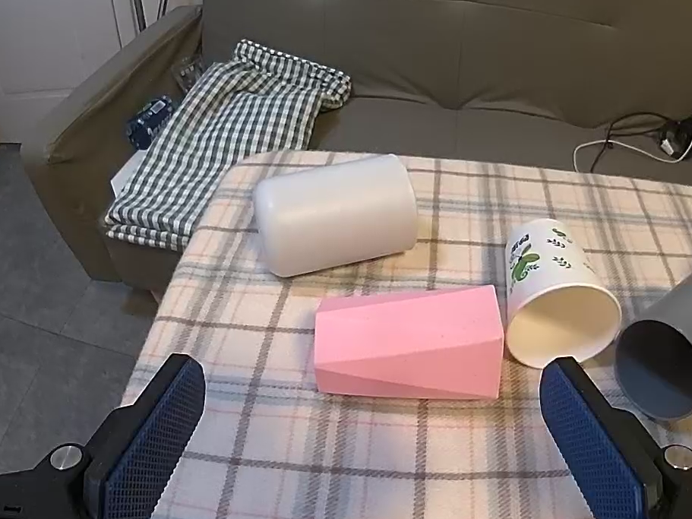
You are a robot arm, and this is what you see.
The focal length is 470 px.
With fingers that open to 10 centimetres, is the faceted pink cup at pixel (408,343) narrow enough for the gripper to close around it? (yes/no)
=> yes
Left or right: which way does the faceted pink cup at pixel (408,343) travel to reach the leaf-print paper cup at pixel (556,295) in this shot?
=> right
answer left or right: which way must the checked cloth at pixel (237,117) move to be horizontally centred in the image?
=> right
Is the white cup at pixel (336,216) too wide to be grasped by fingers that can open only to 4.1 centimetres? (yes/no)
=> yes
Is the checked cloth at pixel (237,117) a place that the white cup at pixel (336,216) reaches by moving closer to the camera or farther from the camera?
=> farther
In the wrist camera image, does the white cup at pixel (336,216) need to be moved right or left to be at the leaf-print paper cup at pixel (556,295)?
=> right
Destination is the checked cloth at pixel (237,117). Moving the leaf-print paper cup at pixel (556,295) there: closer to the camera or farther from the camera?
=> farther
